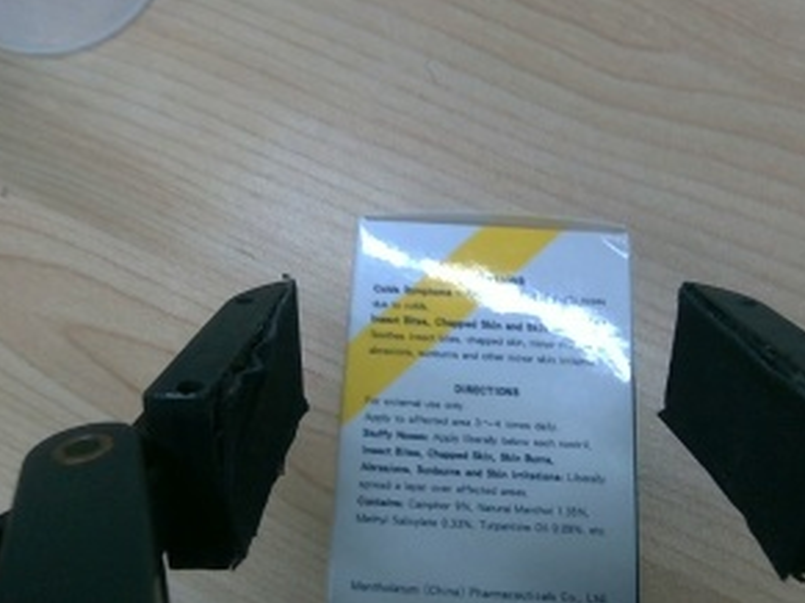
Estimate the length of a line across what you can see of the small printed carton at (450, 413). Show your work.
Physical size ≈ 4.4 cm
Opposite edges: (341, 413), (634, 413)
Size in pixels = 634 - 341 = 293 px
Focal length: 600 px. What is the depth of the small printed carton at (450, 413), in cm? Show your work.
Depth = focal length × physical size / size in pixels = 600 × 4.4 / 293 = 9.0 cm
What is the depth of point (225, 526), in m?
0.069
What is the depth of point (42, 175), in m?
0.147
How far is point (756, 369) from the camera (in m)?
0.076
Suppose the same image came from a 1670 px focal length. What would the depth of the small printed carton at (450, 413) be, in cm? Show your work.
Depth = focal length × physical size / size in pixels = 1670 × 4.4 / 293 = 25.1 cm
